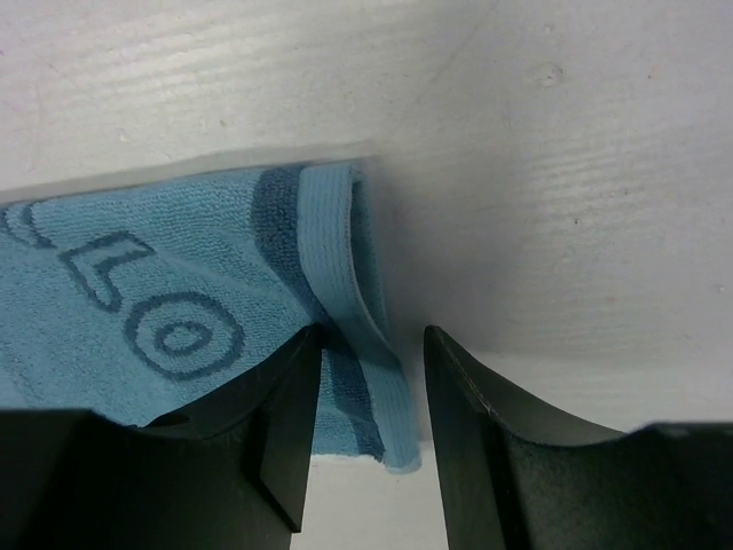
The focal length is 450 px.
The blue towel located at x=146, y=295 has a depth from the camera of 145 mm.
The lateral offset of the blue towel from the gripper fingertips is 73 mm left.
